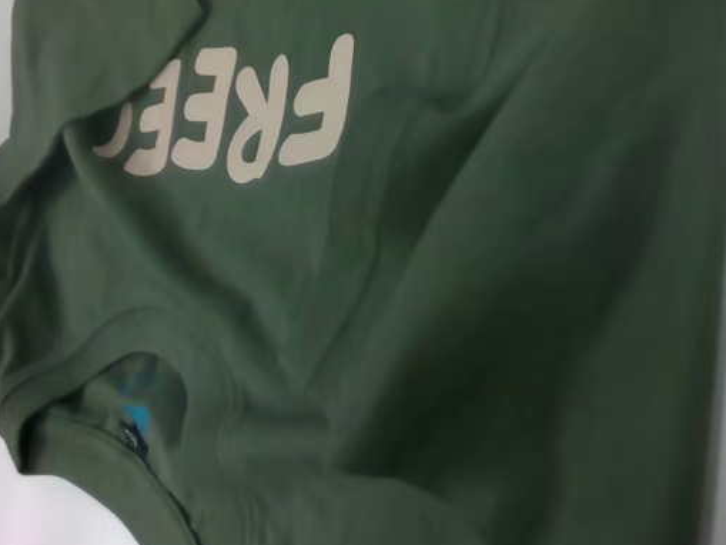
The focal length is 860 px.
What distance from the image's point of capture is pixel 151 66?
409 millimetres

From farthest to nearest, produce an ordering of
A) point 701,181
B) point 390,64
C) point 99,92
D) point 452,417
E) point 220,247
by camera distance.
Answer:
point 99,92 → point 220,247 → point 390,64 → point 452,417 → point 701,181

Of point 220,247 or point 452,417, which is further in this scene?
point 220,247

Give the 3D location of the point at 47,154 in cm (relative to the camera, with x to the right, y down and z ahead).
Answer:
(-15.7, -5.8, 43.5)

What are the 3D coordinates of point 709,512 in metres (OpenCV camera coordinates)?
(0.078, 0.054, 0.196)

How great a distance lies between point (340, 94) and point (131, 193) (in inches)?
5.15

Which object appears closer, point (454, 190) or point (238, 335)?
point (454, 190)

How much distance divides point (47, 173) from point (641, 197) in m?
0.33

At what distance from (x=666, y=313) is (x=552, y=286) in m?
0.03

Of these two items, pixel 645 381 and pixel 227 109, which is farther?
pixel 227 109

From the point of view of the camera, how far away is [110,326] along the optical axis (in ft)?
1.29

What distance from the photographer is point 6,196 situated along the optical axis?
0.47 m

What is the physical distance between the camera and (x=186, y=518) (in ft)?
1.09

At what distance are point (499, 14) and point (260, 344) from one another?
0.14 metres

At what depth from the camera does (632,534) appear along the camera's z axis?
204 mm

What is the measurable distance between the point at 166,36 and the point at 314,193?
5.73 inches

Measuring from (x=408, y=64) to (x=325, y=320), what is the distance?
8.8 centimetres

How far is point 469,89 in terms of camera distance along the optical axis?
0.26 meters

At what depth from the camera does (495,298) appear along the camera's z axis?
22.9cm

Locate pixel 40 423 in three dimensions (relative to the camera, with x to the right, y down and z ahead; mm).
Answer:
(-154, 72, 415)

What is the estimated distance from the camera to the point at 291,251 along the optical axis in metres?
0.31

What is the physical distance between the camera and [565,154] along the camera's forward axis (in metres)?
0.22

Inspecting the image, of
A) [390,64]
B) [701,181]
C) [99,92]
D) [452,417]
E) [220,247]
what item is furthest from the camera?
[99,92]
